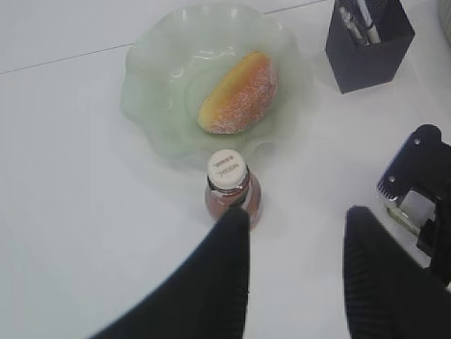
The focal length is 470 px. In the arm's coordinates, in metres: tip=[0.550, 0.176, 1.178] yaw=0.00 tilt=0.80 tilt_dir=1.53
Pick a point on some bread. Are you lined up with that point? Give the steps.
Bread: at (241, 98)
Going straight down, the gripper lands at: (273, 311)
Gap right in the picture: about -0.042 m
Gap up in the picture: about 0.220 m
Picture right, in the arm's axes = (cos(yaw), sin(yaw)) = (cos(0.00), sin(0.00)) = (1.000, 0.000)
Picture up, in the arm's axes = (-sin(yaw), cos(yaw)) = (0.000, 1.000)
Move = gap right * picture right + gap up * picture up = -0.042 * (1.000, 0.000) + 0.220 * (0.000, 1.000) = (-0.042, 0.220) m
New position = tip + move = (0.550, 0.176) + (-0.042, 0.220) = (0.508, 0.396) m
Length of the move = sqrt((-0.042)^2 + 0.220^2) = 0.224 m
Lined up (within 0.02 m)? 0.224 >= 0.02, so no
